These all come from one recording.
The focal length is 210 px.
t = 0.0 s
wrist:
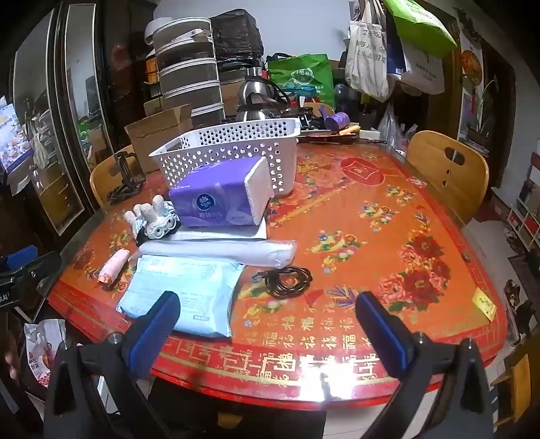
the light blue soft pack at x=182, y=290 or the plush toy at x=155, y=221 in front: The light blue soft pack.
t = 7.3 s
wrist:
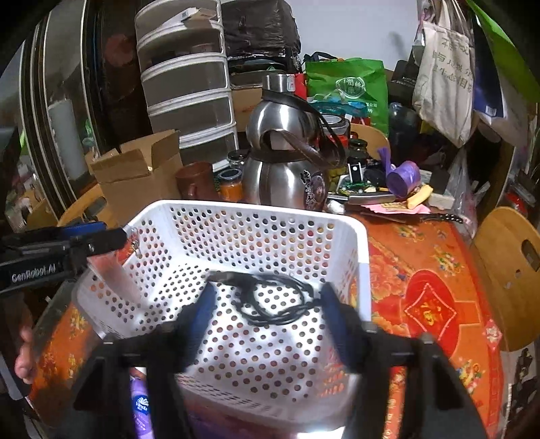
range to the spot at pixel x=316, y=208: 34.4 cm.
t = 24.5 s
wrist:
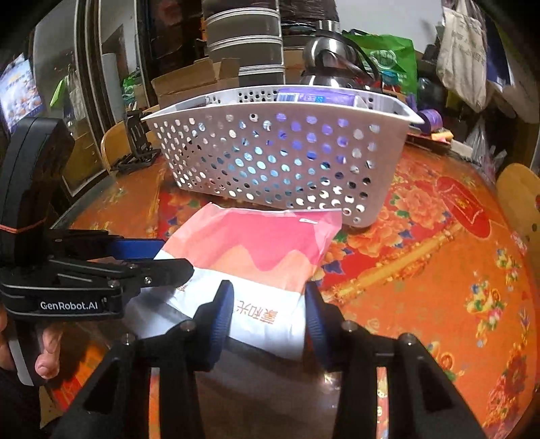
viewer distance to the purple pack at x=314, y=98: 21.7 cm.
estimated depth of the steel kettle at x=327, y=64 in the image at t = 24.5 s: 29.9 cm.
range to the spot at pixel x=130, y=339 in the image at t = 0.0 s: 6.1 cm.
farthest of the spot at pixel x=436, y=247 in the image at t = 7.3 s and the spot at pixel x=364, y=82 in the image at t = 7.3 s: The spot at pixel x=364, y=82 in the image at t = 7.3 s.
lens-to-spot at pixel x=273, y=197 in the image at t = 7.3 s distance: 32.5 cm.
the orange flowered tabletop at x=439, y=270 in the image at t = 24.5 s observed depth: 15.3 cm.
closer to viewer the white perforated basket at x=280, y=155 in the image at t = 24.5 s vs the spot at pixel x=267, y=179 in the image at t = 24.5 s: The white perforated basket at x=280, y=155 in the image at t = 24.5 s.
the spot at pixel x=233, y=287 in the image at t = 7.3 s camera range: 29.7 cm.
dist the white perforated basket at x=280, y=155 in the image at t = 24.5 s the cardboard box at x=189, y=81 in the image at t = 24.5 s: 41.7 cm.
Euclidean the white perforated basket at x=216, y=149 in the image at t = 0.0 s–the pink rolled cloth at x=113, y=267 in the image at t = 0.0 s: 25.8 cm.
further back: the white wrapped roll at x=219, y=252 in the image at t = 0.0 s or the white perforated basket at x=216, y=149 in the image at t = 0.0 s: The white perforated basket.
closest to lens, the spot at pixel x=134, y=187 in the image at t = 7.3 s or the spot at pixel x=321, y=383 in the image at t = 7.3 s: The spot at pixel x=321, y=383 in the image at t = 7.3 s.
